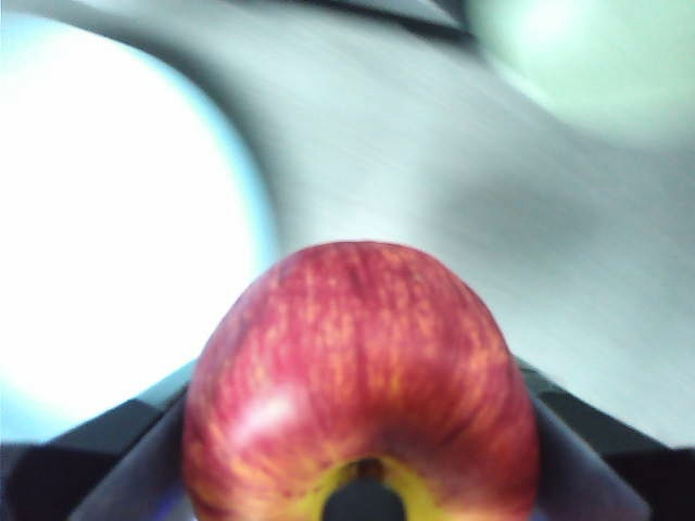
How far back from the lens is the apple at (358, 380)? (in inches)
2.9
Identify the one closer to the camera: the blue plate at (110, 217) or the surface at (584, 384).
surface at (584, 384)
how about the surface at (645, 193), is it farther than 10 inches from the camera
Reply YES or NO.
NO.
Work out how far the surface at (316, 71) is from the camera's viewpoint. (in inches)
8.7
